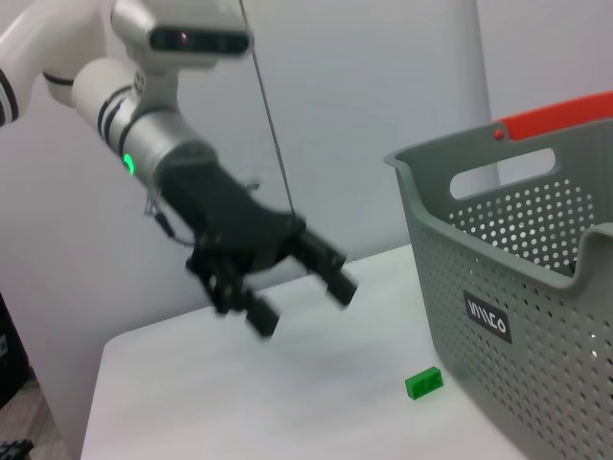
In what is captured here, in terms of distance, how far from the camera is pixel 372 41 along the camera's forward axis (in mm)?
795

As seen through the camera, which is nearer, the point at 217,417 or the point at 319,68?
the point at 217,417

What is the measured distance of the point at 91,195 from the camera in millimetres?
774

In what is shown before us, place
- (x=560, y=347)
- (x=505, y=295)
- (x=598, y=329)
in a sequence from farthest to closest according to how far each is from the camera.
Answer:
(x=505, y=295) > (x=560, y=347) > (x=598, y=329)

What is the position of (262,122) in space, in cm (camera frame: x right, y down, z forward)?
(-6.8, -15.1, 79.4)

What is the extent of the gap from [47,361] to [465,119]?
69.1 centimetres

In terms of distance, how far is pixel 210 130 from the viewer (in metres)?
0.783

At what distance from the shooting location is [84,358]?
83.2 cm

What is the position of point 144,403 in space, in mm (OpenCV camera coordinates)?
(-175, 178, 608)

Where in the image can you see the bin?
(536,287)

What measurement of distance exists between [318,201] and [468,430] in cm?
45.0

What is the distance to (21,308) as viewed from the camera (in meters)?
0.797

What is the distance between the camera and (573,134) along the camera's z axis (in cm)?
56.2

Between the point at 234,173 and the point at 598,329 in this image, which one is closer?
the point at 598,329

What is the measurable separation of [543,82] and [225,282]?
24.20 inches

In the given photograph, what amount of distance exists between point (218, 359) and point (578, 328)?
44.2 centimetres

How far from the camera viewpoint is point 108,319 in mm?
824

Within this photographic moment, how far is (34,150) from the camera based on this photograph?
746 millimetres
